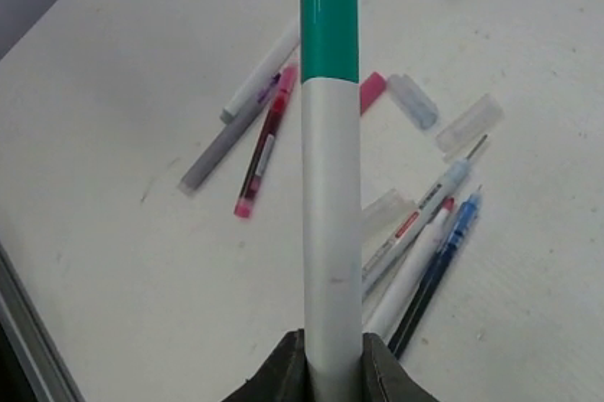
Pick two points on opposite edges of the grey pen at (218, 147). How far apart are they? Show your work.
True size ≈ 10.3 cm
Endpoints: (183, 190), (278, 76)
Size in the image = √((278 - 183)² + (190 - 76)²) = 148 px
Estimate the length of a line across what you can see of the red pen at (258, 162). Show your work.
True size ≈ 11.3 cm
Endpoints: (240, 217), (292, 64)
Size in the image = √((292 - 240)² + (217 - 64)²) = 162 px
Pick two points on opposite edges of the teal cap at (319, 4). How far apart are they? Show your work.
True size ≈ 1.2 cm
Endpoints: (300, 5), (356, 4)
Size in the image = √((356 - 300)² + (5 - 4)²) = 56 px
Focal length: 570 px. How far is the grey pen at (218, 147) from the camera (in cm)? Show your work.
Depth = focal length · true size / size in the image = 570 · 10.3 / 148 = 39.7 cm
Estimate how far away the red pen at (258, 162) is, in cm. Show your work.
Depth = focal length · true size / size in the image = 570 · 11.3 / 162 = 39.8 cm
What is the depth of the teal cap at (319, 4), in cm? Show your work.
Depth = focal length · true size / size in the image = 570 · 1.2 / 56 = 12.2 cm
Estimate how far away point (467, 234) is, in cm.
31.1
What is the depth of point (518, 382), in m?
0.278
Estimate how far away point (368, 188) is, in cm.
34.3
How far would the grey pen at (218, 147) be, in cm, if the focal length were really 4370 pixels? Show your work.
Depth = focal length · true size / size in the image = 4370 · 10.3 / 148 = 304.1 cm
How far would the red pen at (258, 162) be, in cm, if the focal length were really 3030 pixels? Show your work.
Depth = focal length · true size / size in the image = 3030 · 11.3 / 162 = 211.4 cm
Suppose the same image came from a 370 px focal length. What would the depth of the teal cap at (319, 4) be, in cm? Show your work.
Depth = focal length · true size / size in the image = 370 · 1.2 / 56 = 7.9 cm
